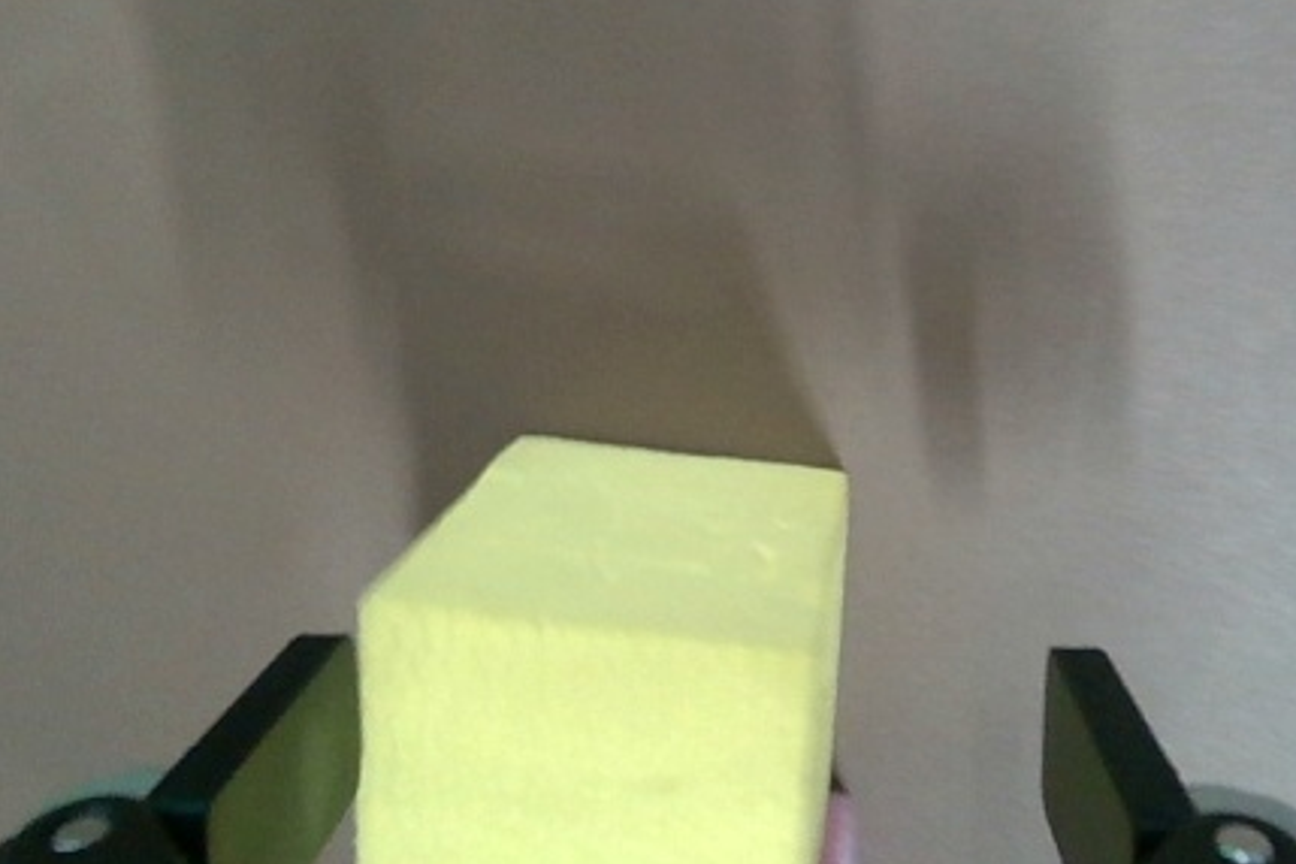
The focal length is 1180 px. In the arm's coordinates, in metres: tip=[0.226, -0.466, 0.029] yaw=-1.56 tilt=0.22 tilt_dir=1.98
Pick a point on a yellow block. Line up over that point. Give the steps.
Yellow block: pixel (596, 660)
Where the gripper would land: (703, 705)
Gap right in the picture ~ -0.007 m
Gap up in the picture ~ 0.018 m
Picture right, in the arm's axes = (cos(yaw), sin(yaw)) = (cos(-1.56), sin(-1.56)) = (0.011, -1.000)
Picture up, in the arm's axes = (-sin(yaw), cos(yaw)) = (1.000, 0.011)
Move = gap right * picture right + gap up * picture up = -0.007 * (0.011, -1.000) + 0.018 * (1.000, 0.011) = (0.018, 0.007) m
Goal = tip + move = (0.226, -0.466) + (0.018, 0.007) = (0.244, -0.459) m
Distance to move = sqrt(0.018**2 + 0.007**2) = 0.019 m
Already lined up (within 0.02 m)? 0.019 < 0.02, so yes
